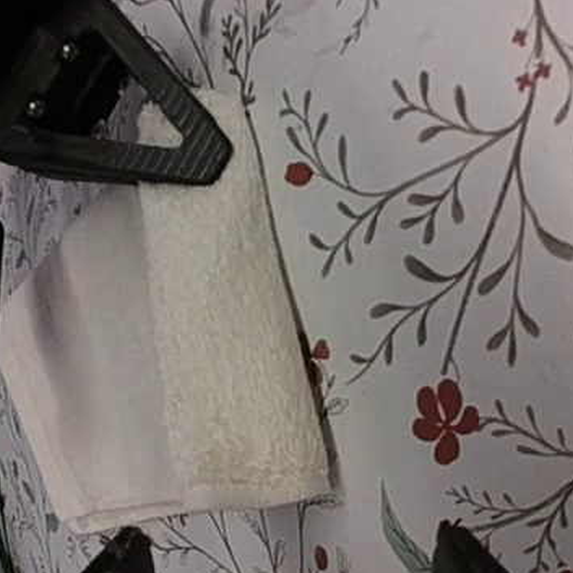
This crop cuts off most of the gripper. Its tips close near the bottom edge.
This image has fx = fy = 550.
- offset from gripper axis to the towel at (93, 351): left 0.086 metres, then down 0.039 metres
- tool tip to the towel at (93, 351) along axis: 0.126 metres
